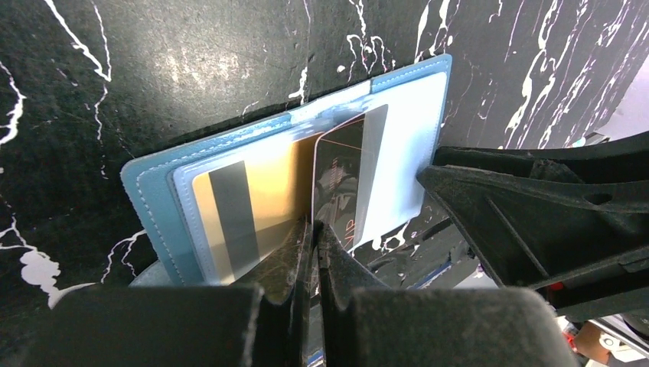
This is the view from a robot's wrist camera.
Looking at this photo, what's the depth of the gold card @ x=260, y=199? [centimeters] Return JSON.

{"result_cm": 12.8}

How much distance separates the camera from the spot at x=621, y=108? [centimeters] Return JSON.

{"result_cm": 52.4}

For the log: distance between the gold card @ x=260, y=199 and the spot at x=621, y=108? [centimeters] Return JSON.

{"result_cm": 65.7}

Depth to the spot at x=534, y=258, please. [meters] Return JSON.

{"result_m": 0.164}

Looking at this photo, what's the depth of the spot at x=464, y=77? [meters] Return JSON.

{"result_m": 0.191}

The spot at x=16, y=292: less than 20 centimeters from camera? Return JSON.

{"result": true}

